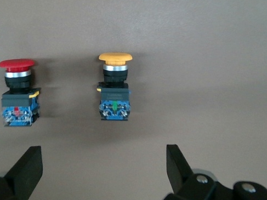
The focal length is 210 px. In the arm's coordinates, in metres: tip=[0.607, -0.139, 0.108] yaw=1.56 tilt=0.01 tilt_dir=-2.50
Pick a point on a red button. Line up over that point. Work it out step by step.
Red button: at (18, 92)
Spot straight below the gripper: (108, 113)
Offset right in the image: about -0.106 m
Offset up in the image: about 0.027 m
Image right, in the arm's axes = (cos(yaw), sin(yaw)) = (cos(1.56), sin(1.56)) = (0.011, 1.000)
Image up, in the arm's axes = (-sin(yaw), cos(yaw)) = (-1.000, 0.011)
Move = offset right * image right + offset up * image up = -0.106 * (0.011, 1.000) + 0.027 * (-1.000, 0.011) = (-0.028, -0.106) m
New position = tip + move = (0.607, -0.139) + (-0.028, -0.106) = (0.579, -0.245) m
Length of the move = sqrt((-0.028)^2 + (-0.106)^2) = 0.110 m
Lined up already (within 0.02 m)? 0.110 >= 0.02, so no
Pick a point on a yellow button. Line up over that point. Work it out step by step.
Yellow button: at (115, 86)
Spot straight below the gripper: (108, 113)
Offset right in the image: about 0.009 m
Offset up in the image: about 0.032 m
Image right, in the arm's axes = (cos(yaw), sin(yaw)) = (cos(1.56), sin(1.56)) = (0.011, 1.000)
Image up, in the arm's axes = (-sin(yaw), cos(yaw)) = (-1.000, 0.011)
Move = offset right * image right + offset up * image up = 0.009 * (0.011, 1.000) + 0.032 * (-1.000, 0.011) = (-0.032, 0.009) m
New position = tip + move = (0.607, -0.139) + (-0.032, 0.009) = (0.575, -0.130) m
Length of the move = sqrt((-0.032)^2 + 0.009^2) = 0.033 m
Lined up already (within 0.02 m)? 0.033 >= 0.02, so no
